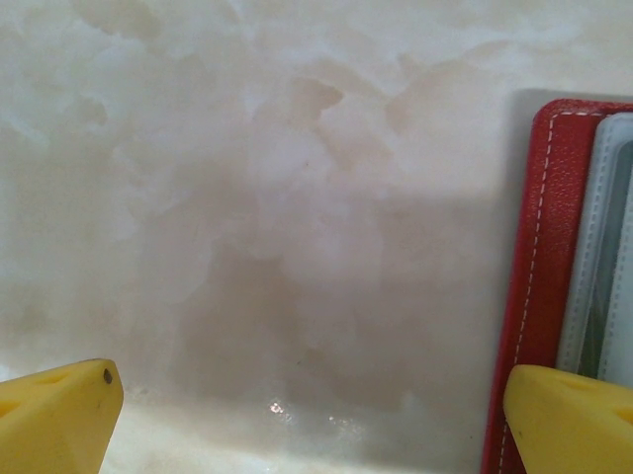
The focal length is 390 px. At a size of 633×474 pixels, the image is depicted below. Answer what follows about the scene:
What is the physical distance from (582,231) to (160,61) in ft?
0.388

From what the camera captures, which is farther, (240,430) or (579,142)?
(240,430)

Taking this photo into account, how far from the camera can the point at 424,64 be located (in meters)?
0.097

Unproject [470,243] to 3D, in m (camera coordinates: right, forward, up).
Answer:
(0.040, 0.097, -0.001)

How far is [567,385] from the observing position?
0.078 m

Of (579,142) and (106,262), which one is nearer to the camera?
(579,142)

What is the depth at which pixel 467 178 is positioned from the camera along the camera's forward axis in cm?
9.7

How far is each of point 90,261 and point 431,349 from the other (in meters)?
0.101

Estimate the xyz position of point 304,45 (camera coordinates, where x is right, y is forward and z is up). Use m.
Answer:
(-0.002, 0.102, 0.051)

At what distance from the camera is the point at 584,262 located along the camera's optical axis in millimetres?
91

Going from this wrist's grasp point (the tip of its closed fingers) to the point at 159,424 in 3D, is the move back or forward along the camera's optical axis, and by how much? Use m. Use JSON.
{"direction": "forward", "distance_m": 0.021}

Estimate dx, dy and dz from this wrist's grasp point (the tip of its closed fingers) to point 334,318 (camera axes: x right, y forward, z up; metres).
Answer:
(0.006, 0.011, 0.013)

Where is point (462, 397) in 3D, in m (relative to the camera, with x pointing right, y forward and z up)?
(0.039, 0.100, -0.041)

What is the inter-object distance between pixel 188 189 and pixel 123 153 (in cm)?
2.3

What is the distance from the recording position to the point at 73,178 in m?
0.116

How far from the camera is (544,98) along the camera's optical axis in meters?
0.093

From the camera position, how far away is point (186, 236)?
0.363 ft

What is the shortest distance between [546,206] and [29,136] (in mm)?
147

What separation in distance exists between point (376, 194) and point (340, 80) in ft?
0.102

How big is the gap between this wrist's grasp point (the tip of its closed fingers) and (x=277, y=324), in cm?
2.0

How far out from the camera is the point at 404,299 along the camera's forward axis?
10.1cm

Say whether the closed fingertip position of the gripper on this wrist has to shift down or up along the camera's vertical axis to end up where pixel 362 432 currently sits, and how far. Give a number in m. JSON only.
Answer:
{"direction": "down", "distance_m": 0.018}

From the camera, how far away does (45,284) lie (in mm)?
120
